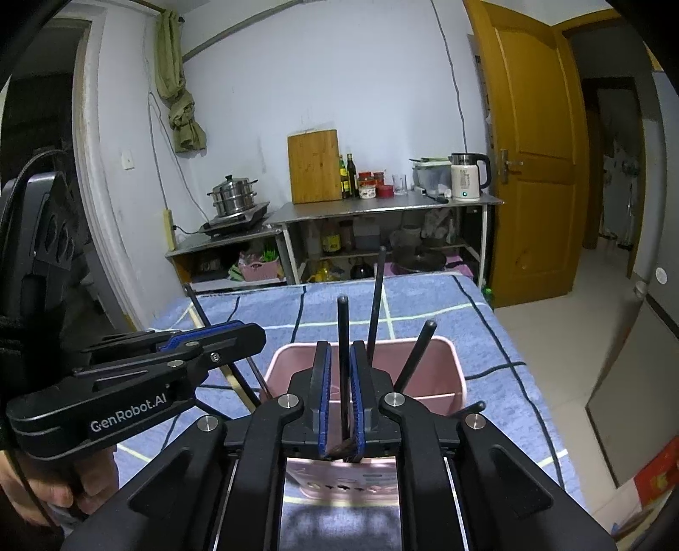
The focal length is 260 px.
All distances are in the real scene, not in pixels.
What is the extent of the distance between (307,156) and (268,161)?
26.2 cm

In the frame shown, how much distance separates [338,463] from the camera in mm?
149

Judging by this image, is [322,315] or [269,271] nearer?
[322,315]

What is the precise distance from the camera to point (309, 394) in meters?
0.083

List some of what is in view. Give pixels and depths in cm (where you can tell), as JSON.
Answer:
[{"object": "black chopstick", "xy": [343, 339]}, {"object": "pink utensil holder", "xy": [425, 373], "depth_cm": 21.5}]

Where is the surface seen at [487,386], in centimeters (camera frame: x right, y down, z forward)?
(19.7, 13.3, 28.2)

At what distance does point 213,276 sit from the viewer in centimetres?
143.0

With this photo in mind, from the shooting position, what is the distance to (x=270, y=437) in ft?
0.200

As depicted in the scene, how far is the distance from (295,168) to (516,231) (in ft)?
4.469

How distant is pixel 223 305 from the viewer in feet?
1.918

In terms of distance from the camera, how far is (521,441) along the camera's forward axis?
19.8 cm

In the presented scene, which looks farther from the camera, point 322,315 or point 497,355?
point 322,315

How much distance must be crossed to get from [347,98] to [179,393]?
1.668 meters

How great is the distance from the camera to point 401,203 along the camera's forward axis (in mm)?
1201

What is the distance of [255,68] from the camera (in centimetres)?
117.4

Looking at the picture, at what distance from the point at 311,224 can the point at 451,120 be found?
3.648 feet

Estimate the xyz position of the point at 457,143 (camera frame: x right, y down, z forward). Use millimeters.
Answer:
(752, -887, 1336)

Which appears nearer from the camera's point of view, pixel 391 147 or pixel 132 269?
pixel 132 269
